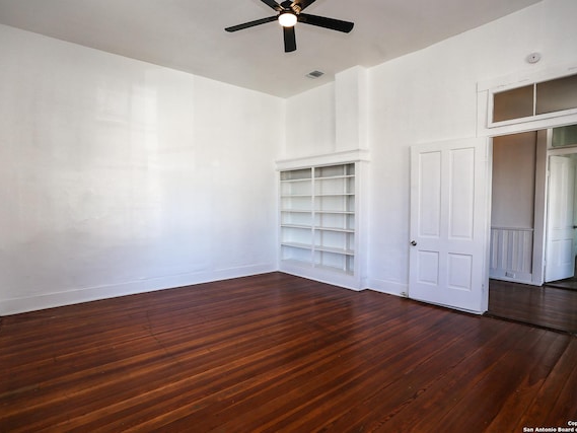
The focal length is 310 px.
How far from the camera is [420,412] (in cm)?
207

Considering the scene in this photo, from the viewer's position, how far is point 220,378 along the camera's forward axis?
2476 mm

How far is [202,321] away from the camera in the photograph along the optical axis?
3.70 metres

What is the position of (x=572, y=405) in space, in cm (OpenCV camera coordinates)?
(195, 130, 215)

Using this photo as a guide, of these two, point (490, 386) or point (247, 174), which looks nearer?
point (490, 386)

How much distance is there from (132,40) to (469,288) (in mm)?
5574

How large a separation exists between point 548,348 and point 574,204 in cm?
416

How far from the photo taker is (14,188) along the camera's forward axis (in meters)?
3.89

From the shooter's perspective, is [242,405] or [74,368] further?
[74,368]

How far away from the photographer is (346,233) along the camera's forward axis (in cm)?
570

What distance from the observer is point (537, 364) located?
269cm

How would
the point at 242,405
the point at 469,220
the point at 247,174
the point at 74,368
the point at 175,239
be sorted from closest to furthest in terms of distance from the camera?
the point at 242,405 < the point at 74,368 < the point at 469,220 < the point at 175,239 < the point at 247,174

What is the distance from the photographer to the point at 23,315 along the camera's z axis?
3.84 m

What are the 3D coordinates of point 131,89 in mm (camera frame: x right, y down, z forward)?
(-2423, -1952, 4749)

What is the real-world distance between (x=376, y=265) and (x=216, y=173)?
3267mm

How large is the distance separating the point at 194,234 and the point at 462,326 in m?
4.22

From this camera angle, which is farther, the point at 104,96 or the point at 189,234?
the point at 189,234

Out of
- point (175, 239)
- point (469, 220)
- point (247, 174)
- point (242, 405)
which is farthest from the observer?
point (247, 174)

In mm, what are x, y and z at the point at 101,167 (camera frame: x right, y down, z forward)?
(-2732, -712, 4508)

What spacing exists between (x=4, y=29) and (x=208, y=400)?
4.93 m

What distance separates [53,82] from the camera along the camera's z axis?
412 centimetres

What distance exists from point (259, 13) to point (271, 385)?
3.92 metres

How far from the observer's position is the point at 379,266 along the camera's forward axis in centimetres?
508
